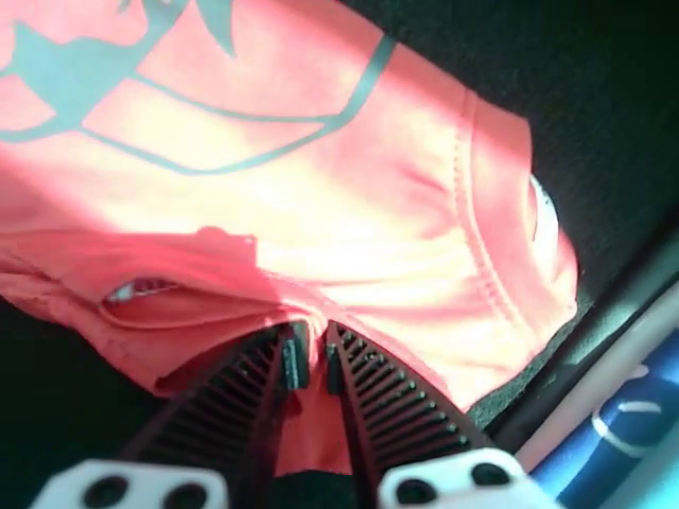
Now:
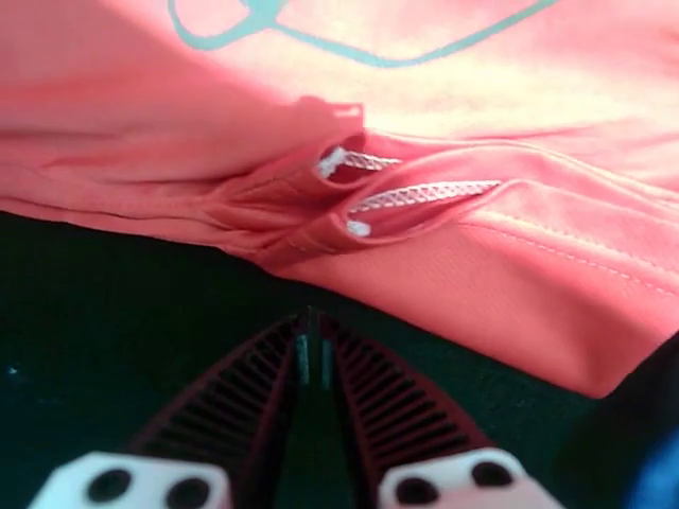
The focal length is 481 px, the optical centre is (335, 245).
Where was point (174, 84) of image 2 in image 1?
out of view
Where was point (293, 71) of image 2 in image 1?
[89, 163]
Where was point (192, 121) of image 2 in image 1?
out of view
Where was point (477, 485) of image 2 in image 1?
on the gripper
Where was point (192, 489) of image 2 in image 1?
on the gripper
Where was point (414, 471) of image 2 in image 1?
on the gripper
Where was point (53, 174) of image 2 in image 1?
out of view
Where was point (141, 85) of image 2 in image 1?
out of view
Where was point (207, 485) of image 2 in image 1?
on the gripper
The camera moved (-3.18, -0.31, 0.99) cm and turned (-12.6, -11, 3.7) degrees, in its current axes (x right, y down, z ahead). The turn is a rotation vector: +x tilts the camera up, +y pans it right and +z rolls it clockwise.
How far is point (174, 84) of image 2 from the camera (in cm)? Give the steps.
Same point in image 1: out of view, so can't triangulate
Estimated depth ≈ 11.9 cm
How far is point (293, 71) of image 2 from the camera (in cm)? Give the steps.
Same point in image 1: (89, 163)
Lens distortion: small
With the camera's turn undone = (89, 163) rotated by (12.6, 11, -3.7) degrees = (178, 72)
Parallax in x = 178 − 293 = -115 px
Pixels from centre = 178 − 335 = -157 px
Depth = (focal length × move right − pixels from centre × move ahead) / parallax = (481 × (-3.18) − (-157) × 0.99) / (-115) = (-1529.58 − (-155.43)) / (-115) = -1374.15 / (-115) = 11.9 cm
